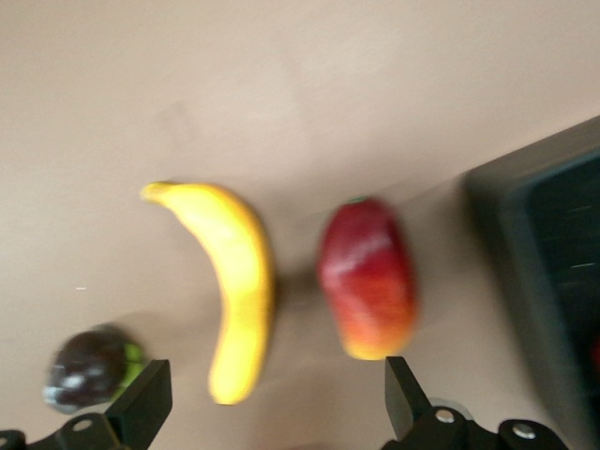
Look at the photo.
Q: To get my fingers lined up with the banana at (235, 281), which way and how far do I move sideways in metres? Use signs: + is left.
A: +0.038
Q: The box at (545, 252) is the target. How far do I shift sideways and vertically to align in metres? Use signs: + is left and up.
A: (-0.194, +0.035)
Q: Using the camera on the wrist, should the hand be nudged up or down to point right at the banana at (235, 281)?
A: up
Q: How far should the end effector advance along its axis to be level with the banana at (235, 281) in metres?
A: 0.097
